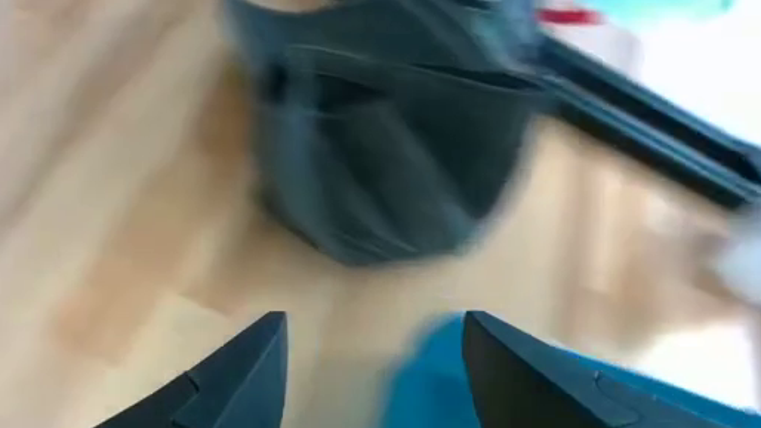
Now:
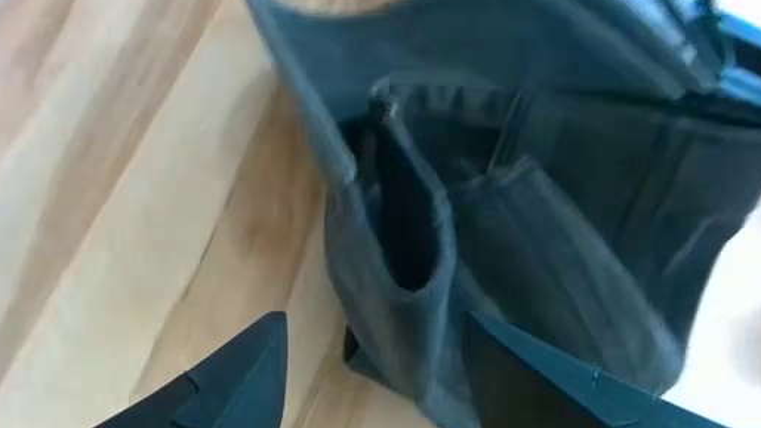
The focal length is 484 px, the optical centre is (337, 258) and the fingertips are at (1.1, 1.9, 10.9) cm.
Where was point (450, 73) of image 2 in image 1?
[346, 50]
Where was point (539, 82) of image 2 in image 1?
[403, 60]
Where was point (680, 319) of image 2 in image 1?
[481, 200]
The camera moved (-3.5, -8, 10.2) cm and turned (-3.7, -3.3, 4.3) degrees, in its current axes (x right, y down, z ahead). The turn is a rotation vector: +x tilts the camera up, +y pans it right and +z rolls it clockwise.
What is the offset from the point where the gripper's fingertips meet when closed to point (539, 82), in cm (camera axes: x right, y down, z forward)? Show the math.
In image 1: (403, 60)
Lens distortion: small
Corrected for the turn = (403, 60) rotated by (3.7, 3.3, -4.3) degrees = (417, 15)
Shift in x = 417 - 539 = -122 px
Pixels from centre = 417 - 337 = 80 px
Depth = (focal length * move right - pixels from centre * move ahead) / shift = (484 * (-3.5) - 80 * 10.2) / (-122) = (-1694 - 816) / (-122) = -2510 / (-122) = 20.6 cm
Right of the camera = (x - centre x) * depth / focal length = (539 - 337) * 20.6 / 484 = 8.6 cm
Down from the camera = (y - centre y) * depth / focal length = (82 - 258) * 20.6 / 484 = -7.5 cm
Offset = (right, down, depth) - fingertips = (8.6, -7.5, 20.6) - (1.1, 1.9, 10.9) = (7.5, -9.4, 9.7) cm
Would the fingertips close on that exact spot? no
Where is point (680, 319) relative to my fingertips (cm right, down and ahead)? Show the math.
In image 1: (481, 200)
Lens distortion: small
Corrected for the turn = (481, 200) rotated by (3.7, 3.3, -4.3) degrees = (507, 155)
Shift in x = 507 - 680 = -173 px
Pixels from centre = 507 - 337 = 170 px
Depth = (focal length * move right - pixels from centre * move ahead) / shift = (484 * (-3.5) - 170 * 10.2) / (-173) = (-1694 - 1734) / (-173) = -3428 / (-173) = 19.8 cm
Right of the camera ~ 14.2 cm
Down from the camera ~ 2.5 cm
Offset = (right, down, depth) - fingertips = (14.2, 2.5, 19.8) - (1.1, 1.9, 10.9) = (13.1, 0.6, 8.9) cm
Would the fingertips close on that exact spot? no
